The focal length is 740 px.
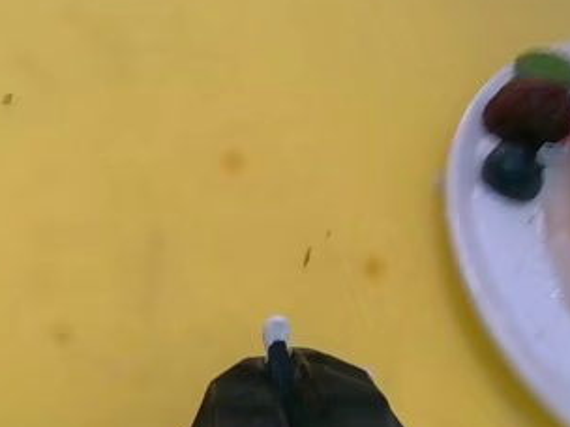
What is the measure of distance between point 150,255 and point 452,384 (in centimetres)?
7.2

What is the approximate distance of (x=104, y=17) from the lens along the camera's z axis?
0.19 meters

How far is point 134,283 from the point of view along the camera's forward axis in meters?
0.15

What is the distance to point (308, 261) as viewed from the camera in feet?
0.55

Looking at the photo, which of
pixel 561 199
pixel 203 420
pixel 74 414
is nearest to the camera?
pixel 203 420

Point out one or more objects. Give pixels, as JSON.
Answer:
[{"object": "match", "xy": [276, 338]}]

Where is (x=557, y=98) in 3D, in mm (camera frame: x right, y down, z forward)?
(61, -26, 178)

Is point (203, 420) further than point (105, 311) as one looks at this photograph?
No

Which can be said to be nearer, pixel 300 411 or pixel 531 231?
pixel 300 411

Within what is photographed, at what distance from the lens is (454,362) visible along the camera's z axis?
166 millimetres

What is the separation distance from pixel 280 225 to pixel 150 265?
1.24 inches

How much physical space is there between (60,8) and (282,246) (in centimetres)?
8.1

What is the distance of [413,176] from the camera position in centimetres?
18.7

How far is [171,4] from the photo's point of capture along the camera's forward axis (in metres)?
0.19

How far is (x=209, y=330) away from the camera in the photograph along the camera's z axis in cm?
15.1

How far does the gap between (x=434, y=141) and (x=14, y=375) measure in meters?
0.12

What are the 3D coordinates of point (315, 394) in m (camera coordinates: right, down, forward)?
(0.003, 0.020, 0.080)

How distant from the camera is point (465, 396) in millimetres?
163
